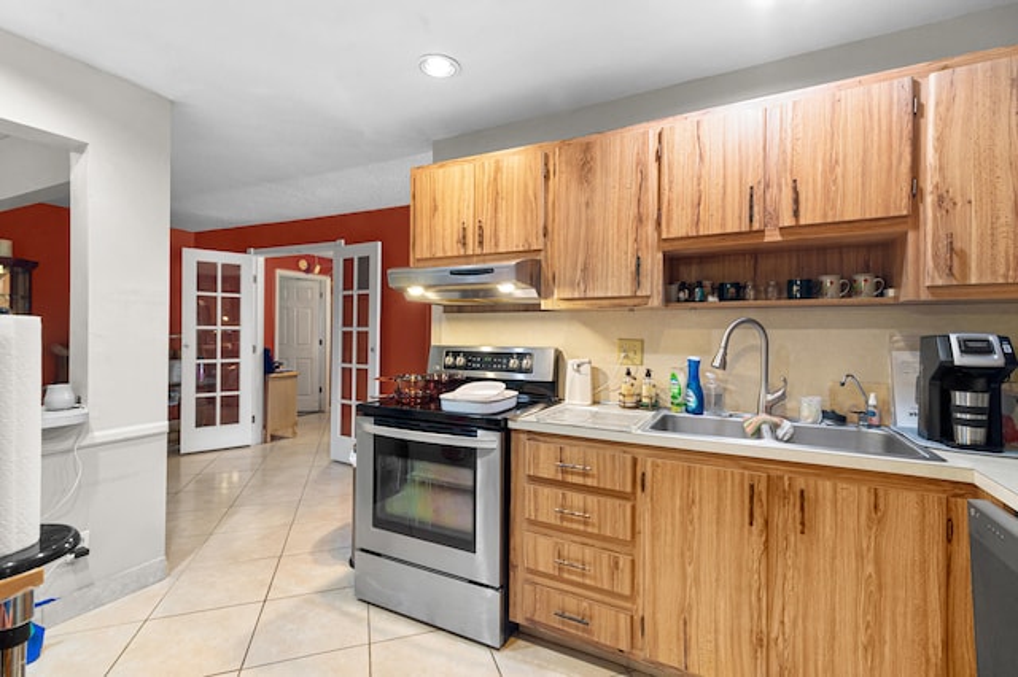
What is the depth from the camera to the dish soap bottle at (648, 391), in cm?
227.5
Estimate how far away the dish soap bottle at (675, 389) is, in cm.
222.5
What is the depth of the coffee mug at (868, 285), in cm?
188.7
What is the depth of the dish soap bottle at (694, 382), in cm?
216.8
